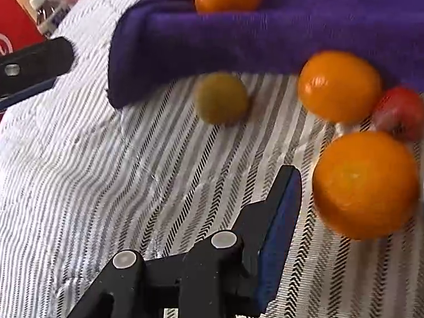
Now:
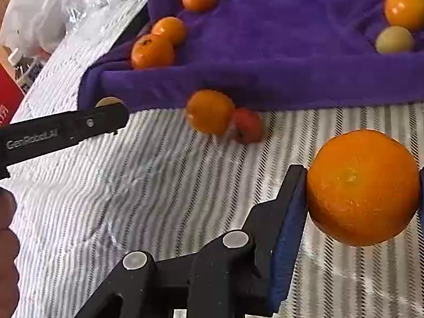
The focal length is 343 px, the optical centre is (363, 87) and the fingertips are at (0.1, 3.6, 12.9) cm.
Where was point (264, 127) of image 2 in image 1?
out of view
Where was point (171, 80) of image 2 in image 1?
[257, 32]
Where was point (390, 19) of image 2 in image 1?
out of view
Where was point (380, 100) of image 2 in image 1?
out of view
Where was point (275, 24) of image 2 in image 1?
out of view
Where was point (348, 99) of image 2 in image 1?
out of view
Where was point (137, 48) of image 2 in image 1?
out of view
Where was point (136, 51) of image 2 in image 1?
out of view
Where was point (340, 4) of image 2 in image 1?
out of view
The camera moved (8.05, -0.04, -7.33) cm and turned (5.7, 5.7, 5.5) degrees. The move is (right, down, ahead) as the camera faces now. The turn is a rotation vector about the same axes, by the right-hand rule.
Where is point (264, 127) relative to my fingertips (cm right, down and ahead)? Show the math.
Match in image 1: out of view, so can't triangulate
Depth ~ 22.7 cm
Right of the camera ~ -6.8 cm
Down from the camera ~ 2.7 cm
From the fingertips = (right, down, depth) - fingertips = (-6.8, 2.7, 22.7) - (0.1, 3.6, 12.9) = (-6.9, -0.9, 9.8) cm
Between the fingers? no
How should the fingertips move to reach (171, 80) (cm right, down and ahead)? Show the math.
Match in image 1: (257, 32)
Lens distortion: too large to triangulate
Depth ~ 23.0 cm
Right of the camera ~ -14.5 cm
Down from the camera ~ -0.5 cm
From the fingertips = (right, down, depth) - fingertips = (-14.5, -0.5, 23.0) - (0.1, 3.6, 12.9) = (-14.6, -4.1, 10.1) cm
Between the fingers? no
